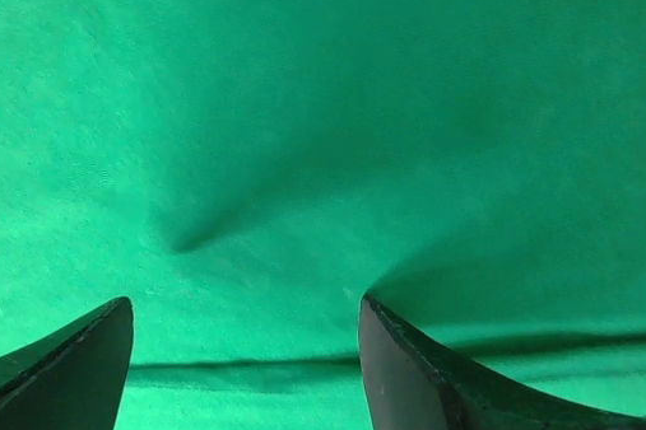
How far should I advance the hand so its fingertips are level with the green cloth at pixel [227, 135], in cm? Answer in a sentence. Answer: Along the gripper's pointing direction, the green cloth at pixel [227, 135] lies ahead of the fingertips by 1.5 cm.
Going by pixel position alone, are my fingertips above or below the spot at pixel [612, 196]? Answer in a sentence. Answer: The fingertips appear below the spot at pixel [612, 196] in the picture.
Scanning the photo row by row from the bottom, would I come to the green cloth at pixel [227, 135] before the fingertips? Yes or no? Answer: No.
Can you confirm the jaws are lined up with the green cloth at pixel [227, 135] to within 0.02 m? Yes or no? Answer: no
